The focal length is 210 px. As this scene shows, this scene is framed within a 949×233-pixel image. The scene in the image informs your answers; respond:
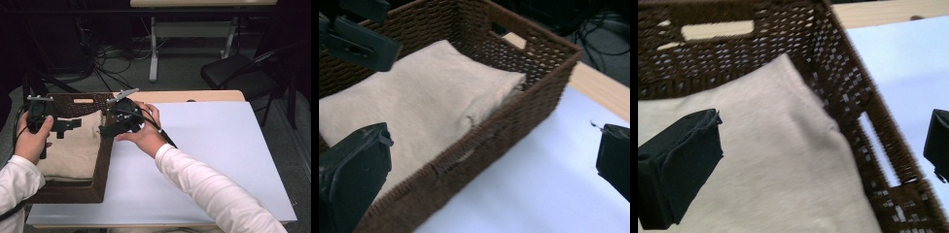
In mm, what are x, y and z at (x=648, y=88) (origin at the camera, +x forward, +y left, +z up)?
(292, 191, 37)

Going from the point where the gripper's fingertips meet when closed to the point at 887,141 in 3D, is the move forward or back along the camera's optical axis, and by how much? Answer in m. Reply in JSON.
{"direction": "forward", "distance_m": 0.074}

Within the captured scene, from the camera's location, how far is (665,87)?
297 mm

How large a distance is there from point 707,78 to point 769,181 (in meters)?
0.18

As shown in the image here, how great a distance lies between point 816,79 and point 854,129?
11.2 cm

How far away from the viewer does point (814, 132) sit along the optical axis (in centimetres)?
22.3

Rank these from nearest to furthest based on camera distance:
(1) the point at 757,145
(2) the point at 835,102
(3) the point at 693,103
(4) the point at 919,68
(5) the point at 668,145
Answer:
(5) the point at 668,145
(1) the point at 757,145
(3) the point at 693,103
(2) the point at 835,102
(4) the point at 919,68

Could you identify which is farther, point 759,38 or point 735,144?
point 759,38

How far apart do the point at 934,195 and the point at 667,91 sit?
1.065 ft

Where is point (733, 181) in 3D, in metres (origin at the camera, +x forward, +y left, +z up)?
(0.206, 0.057, -0.062)

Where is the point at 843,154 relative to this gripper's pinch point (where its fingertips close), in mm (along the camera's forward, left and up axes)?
(102, -34, -32)

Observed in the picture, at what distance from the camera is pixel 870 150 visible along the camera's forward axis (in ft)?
0.72

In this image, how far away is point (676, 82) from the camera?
0.983 feet

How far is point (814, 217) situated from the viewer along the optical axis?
0.21m

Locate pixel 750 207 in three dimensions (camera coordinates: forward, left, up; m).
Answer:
(0.201, 0.040, -0.086)

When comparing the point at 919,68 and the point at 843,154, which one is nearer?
the point at 843,154

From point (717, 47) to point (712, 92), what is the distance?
64 mm

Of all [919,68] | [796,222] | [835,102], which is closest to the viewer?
[796,222]

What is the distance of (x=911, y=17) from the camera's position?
478 millimetres

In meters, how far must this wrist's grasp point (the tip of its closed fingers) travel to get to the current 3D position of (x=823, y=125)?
0.11

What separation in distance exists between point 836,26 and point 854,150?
5.68 inches

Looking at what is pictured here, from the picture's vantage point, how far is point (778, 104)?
0.795 feet

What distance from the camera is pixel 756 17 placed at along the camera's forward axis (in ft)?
0.83

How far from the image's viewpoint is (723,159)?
21.3cm

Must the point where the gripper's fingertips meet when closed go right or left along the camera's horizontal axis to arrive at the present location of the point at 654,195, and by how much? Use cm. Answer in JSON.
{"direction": "left", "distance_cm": 5.7}

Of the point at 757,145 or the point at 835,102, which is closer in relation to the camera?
the point at 757,145

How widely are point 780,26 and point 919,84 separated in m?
0.26
